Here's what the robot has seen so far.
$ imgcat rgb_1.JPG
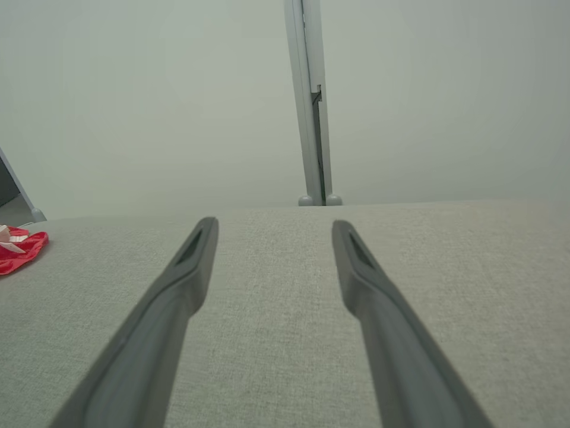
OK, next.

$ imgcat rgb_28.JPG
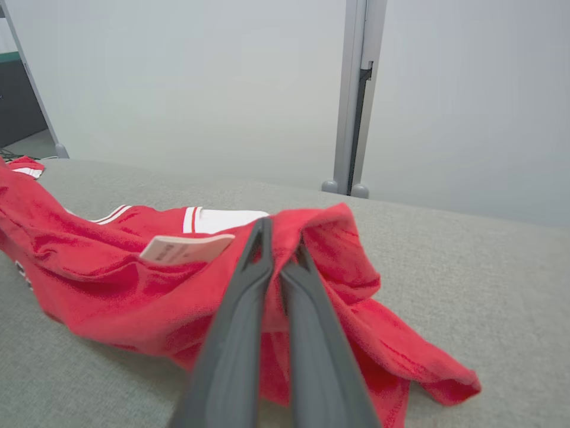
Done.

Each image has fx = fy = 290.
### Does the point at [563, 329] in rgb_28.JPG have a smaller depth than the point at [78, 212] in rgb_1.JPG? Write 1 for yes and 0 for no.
1

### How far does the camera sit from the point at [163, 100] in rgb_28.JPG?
74.1 centimeters

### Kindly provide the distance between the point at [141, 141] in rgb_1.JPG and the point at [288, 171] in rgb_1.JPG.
39.9 centimeters

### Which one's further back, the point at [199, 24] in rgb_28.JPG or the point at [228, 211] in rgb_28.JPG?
the point at [199, 24] in rgb_28.JPG

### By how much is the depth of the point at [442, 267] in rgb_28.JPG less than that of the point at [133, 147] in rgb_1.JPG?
50.3 centimeters

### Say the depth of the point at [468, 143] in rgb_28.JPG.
54.7 centimeters

